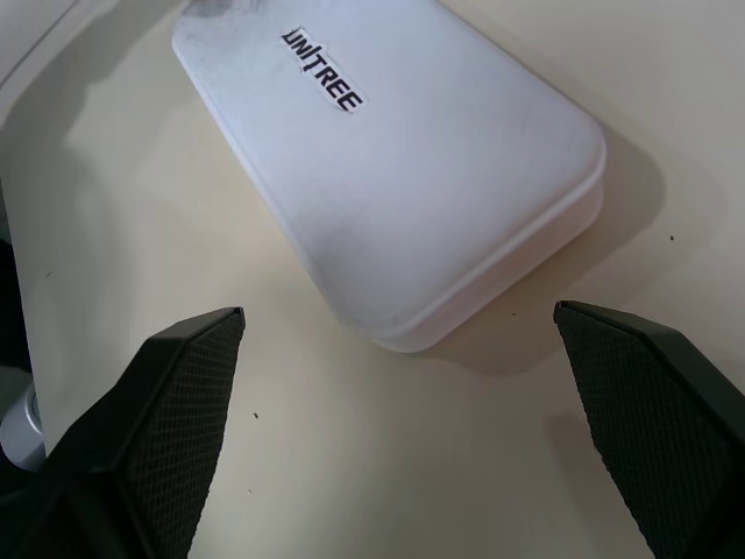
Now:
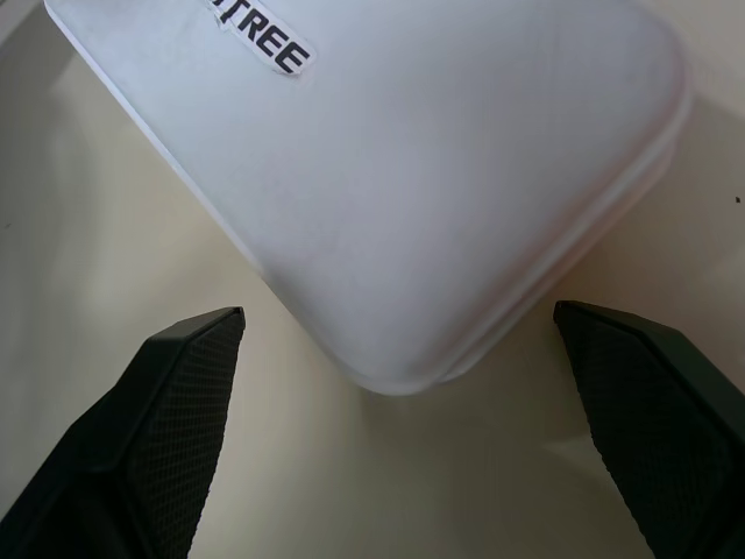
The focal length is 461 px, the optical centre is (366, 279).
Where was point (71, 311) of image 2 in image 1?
[115, 344]
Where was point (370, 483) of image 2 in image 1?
[401, 480]
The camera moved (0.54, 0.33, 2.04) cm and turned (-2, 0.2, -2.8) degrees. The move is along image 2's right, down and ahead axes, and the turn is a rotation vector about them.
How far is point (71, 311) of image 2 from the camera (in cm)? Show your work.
Same point in image 1: (115, 344)
Lens distortion: small
Without the rotation = (115, 344) rotated by (2, -0.2, 2.8) degrees = (111, 315)
Shift in x = 111 − 71 = 40 px
Pixels from centre = 111 − 366 = -255 px
Depth = (focal length × move right − pixels from centre × move ahead) ÷ shift = (461 × 0.54 − (-255) × 2.04) ÷ 40 = (248.94 − (-520.2)) ÷ 40 = 769.14 ÷ 40 = 19.2 cm
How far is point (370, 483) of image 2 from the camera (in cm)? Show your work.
Same point in image 1: (401, 480)
Lens distortion: small
Without the rotation = (401, 480) rotated by (2, -0.2, 2.8) degrees = (390, 462)
Shift in y = 462 − 483 = -21 px
Pixels from centre = 462 − 279 = 183 px
Depth = (focal length × move down − pixels from centre × move ahead) ÷ shift = (461 × 0.33 − 183 × 2.04) ÷ (-21) = (152.13 − 373.32) ÷ (-21) = -221.19 ÷ (-21) = 10.5 cm
